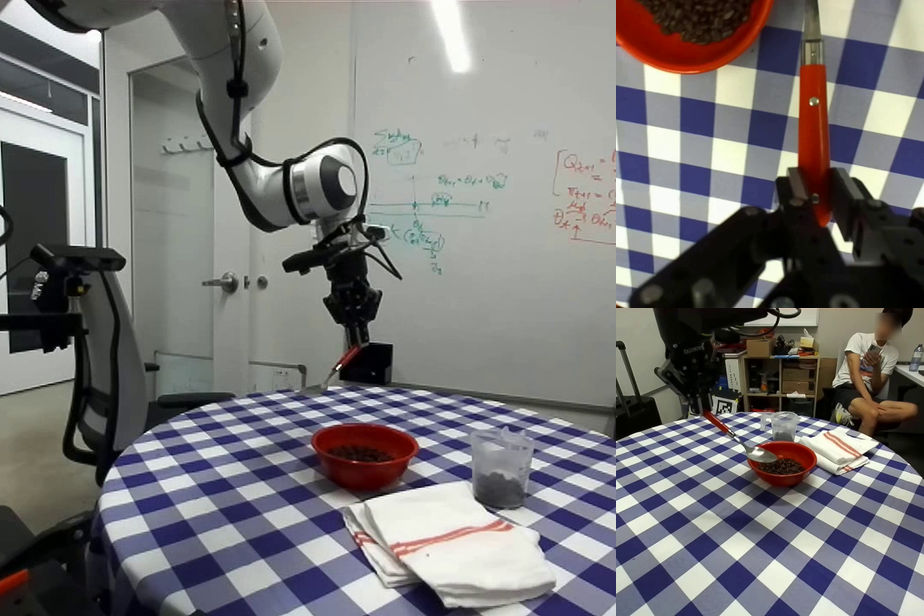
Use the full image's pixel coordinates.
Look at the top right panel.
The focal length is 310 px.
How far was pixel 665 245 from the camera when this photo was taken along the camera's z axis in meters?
0.455

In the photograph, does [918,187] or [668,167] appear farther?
[668,167]

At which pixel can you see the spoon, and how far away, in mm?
(814, 115), 163 mm

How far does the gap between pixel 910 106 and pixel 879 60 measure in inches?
2.27

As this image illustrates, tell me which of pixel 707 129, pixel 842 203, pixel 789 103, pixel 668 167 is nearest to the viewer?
pixel 842 203

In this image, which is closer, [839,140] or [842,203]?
[842,203]

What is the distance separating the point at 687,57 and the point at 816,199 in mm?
195

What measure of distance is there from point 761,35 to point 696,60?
0.070 m

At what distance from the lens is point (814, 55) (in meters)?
0.165

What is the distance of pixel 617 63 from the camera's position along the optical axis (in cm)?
33.3

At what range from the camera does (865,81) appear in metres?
0.315

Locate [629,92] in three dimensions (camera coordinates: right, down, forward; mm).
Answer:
(-159, -69, 348)

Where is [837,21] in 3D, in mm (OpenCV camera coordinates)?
(62, -123, 293)

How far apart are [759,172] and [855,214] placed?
25.1cm

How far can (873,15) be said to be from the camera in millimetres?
288

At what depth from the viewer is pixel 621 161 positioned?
0.393 m

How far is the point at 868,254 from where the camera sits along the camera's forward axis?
0.114 m

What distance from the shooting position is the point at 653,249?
0.461 meters
